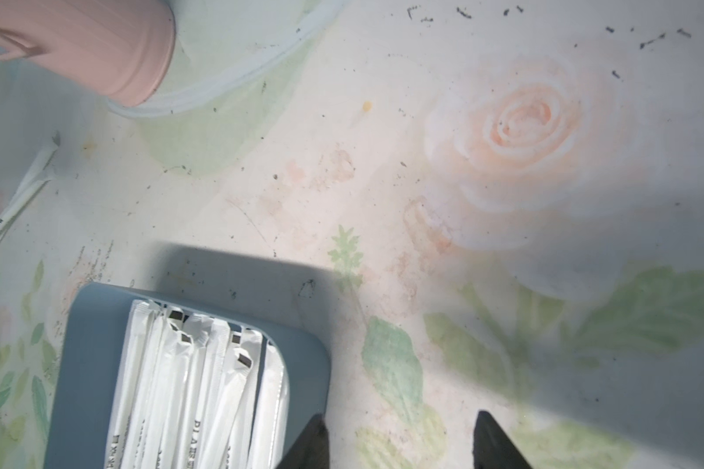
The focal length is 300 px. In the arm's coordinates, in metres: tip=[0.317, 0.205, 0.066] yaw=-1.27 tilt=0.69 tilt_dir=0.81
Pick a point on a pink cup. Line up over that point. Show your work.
Pink cup: pixel (94, 31)
Spot straight below the gripper: (436, 379)
Error right in the image ≈ -0.232 m
Error up in the image ≈ 0.210 m
Image right, in the arm's axes = (cos(yaw), sin(yaw)) = (cos(-1.27), sin(-1.27)) = (0.296, -0.955)
Image up, in the arm's axes = (-sin(yaw), cos(yaw)) = (0.955, 0.296)
Move = error right × image right + error up × image up = -0.232 × (0.296, -0.955) + 0.210 × (0.955, 0.296) = (0.132, 0.284) m
New position = tip + move = (0.317, 0.205) + (0.132, 0.284) = (0.449, 0.489) m
Distance to move = √(0.132² + 0.284²) = 0.313 m
Lined up before moving (within 0.02 m)? 0.313 ≥ 0.02, so no
